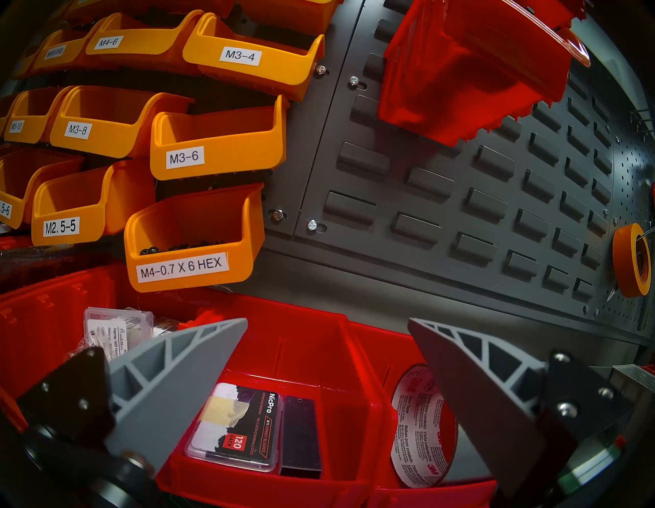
(1) Compare the depth of the blade pack near (236,425) and the wall near (460,199). Which is farther? Reply in plain English.
Solution: The wall is the more distant one.
(2) please estimate depth for the surface at (286,139)
(in cm) Reply in plain English.
Solution: Looks like 23.2 centimeters.
(3) Say whether the surface at (471,126) is located less than 8 centimeters from the camera that shot this. Yes or no?
Solution: No.
(4) Please report the distance between the lens and the surface at (543,339). (in cm) Reply in plain English.
Solution: Estimated at 33.4 centimeters.
(5) How far does the camera sit from the surface at (567,202) in cm? Reply in plain English.
Solution: Estimated at 27.6 centimeters.
